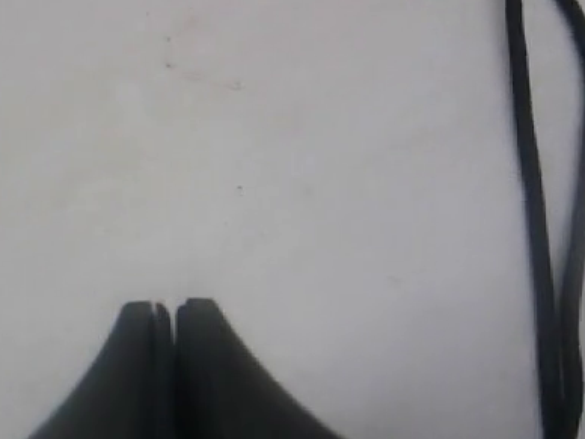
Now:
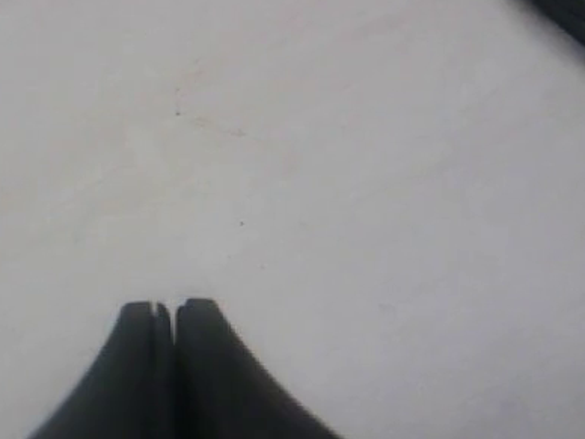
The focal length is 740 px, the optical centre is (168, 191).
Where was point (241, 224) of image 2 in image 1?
[238, 187]
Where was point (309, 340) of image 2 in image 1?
[312, 313]
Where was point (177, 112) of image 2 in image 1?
[166, 63]
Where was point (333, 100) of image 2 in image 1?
[339, 49]
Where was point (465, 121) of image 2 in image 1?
[484, 71]
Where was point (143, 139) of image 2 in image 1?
[131, 94]
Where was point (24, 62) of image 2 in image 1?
out of view
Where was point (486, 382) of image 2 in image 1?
[503, 358]
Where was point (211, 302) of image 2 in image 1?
on the gripper
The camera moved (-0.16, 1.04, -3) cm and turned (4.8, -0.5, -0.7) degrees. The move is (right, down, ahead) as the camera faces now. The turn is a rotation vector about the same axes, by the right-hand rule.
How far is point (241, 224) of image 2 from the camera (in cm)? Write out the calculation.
In image 1: (238, 187)
Lens distortion: small
With the camera's turn undone = (238, 187) rotated by (-4.8, 0.5, 0.7) degrees = (244, 250)
Shift in y = 250 − 224 = 26 px
Pixels from centre = 250 − 191 = 59 px
Depth = (focal length × move down − pixels from centre × move ahead) / shift = (740 × 1.04 − 59 × (-3)) / 26 = (769.6 − (-177)) / 26 = 946.6 / 26 = 36.4 cm
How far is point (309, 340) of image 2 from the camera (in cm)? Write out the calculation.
In image 1: (312, 313)
Lens distortion: small
With the camera's turn undone = (312, 313) rotated by (-4.8, 0.5, 0.7) degrees = (319, 380)
Shift in y = 380 − 340 = 40 px
Pixels from centre = 380 − 191 = 189 px
Depth = (focal length × move down − pixels from centre × move ahead) / shift = (740 × 1.04 − 189 × (-3)) / 40 = (769.6 − (-567)) / 40 = 1336.6 / 40 = 33.4 cm
